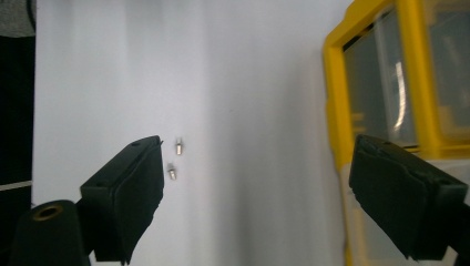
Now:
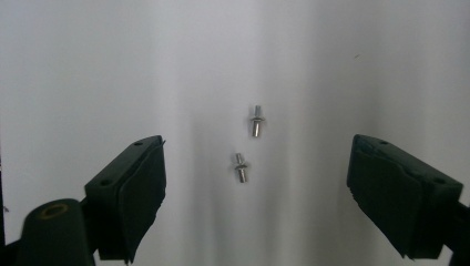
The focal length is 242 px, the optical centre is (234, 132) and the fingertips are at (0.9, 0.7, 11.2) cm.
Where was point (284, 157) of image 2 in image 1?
[196, 165]
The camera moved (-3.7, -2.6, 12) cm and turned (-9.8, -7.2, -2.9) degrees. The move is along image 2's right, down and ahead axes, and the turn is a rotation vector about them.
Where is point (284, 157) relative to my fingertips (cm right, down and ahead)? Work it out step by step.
Same point in image 1: (196, 165)
Lens distortion: small
Without the rotation = (196, 165) rotated by (9.8, 7.2, 2.9) degrees = (226, 122)
Disparity in x = 226 - 284 = -58 px
Pixels from centre = 226 - 234 = -8 px
Depth = (focal length · move right - pixels from centre · move ahead) / disparity = (242 · (-3.7) - (-8) · 12) / (-58) = (-895.4 - (-96)) / (-58) = -799.4 / (-58) = 13.8 cm
Right of the camera = (x - centre x) · depth / focal length = (284 - 234) · 13.8 / 242 = 2.9 cm
Down from the camera = (y - centre y) · depth / focal length = (157 - 132) · 13.8 / 242 = 1.4 cm
From the fingertips = (right, down, depth) - fingertips = (2.9, 1.4, 13.8) - (0.9, 0.7, 11.2) = (2.0, 0.7, 2.6) cm
Would closing now pinch that exact spot? no
